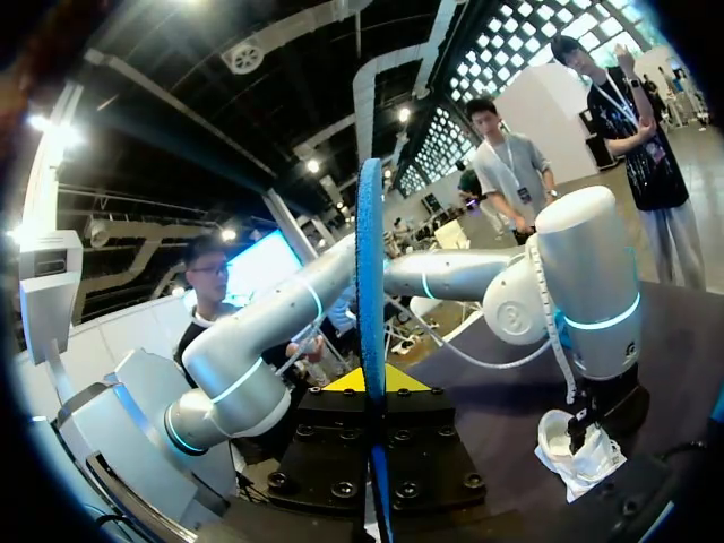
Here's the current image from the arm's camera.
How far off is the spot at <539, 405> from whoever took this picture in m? 0.41
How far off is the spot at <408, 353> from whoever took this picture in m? 2.62
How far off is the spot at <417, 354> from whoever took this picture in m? 2.49
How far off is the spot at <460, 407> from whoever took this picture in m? 0.58
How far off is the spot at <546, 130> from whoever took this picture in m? 3.49
